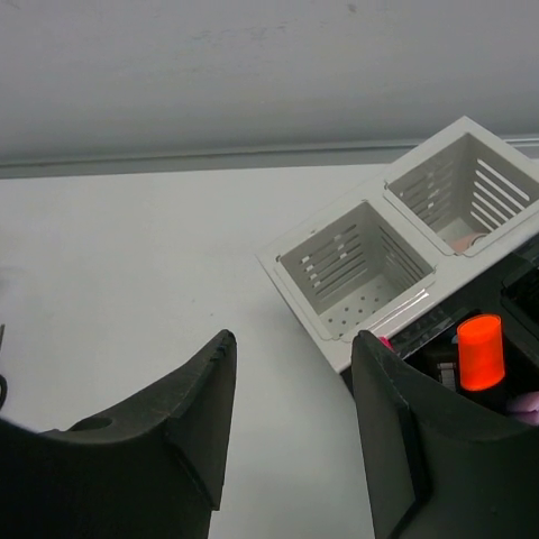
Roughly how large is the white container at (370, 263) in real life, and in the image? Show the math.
Real size ≈ 18.4 cm
Edges: (296, 315), (522, 154)
Size in pixels = sqrt((522 - 296)^2 + (315 - 154)^2) = 277 px
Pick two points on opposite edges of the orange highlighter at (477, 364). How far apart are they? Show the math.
Real size ≈ 2.2 cm
Edges: (460, 365), (504, 363)
Size in pixels = sqrt((504 - 460)^2 + (365 - 363)^2) = 44 px
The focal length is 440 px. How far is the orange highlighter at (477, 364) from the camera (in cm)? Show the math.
Depth = focal length * real size / size in pixels = 440 * 2.2 / 44 = 22.0 cm
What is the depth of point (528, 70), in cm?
43.7
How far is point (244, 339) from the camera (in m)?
0.425
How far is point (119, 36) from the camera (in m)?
0.502
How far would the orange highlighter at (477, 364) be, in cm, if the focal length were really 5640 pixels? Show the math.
Depth = focal length * real size / size in pixels = 5640 * 2.2 / 44 = 282.0 cm
